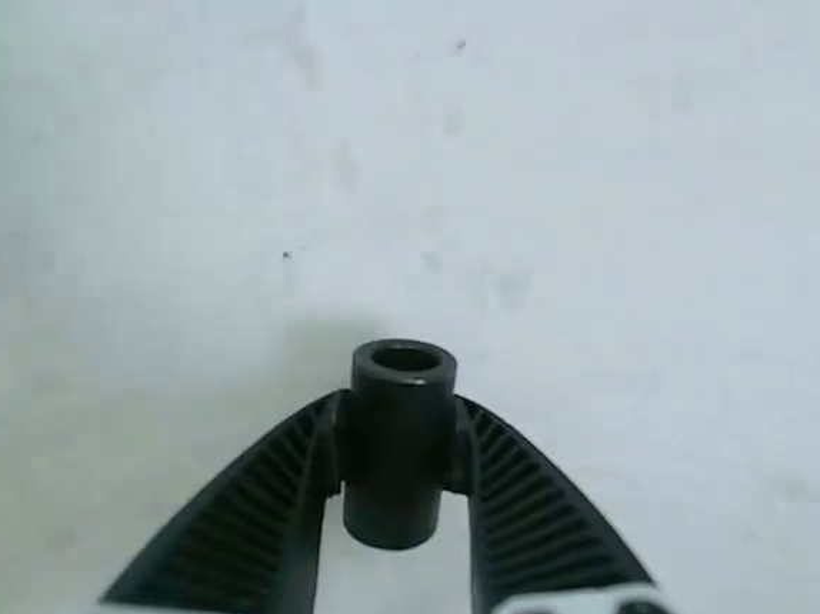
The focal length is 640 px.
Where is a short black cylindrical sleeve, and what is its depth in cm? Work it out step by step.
Location: (397, 454)
Opposite edges: (397, 340), (397, 549)
Size in pixels = 549 − 340 = 209 px
Physical size ≈ 4.2 cm
Depth = focal length × physical size / size in pixels = 640 × 4.2 / 209 = 12.9 cm
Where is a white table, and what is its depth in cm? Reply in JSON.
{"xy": [635, 172], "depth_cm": 14.8}
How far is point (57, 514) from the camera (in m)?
0.161
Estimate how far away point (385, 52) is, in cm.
13.8
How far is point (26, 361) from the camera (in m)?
0.151
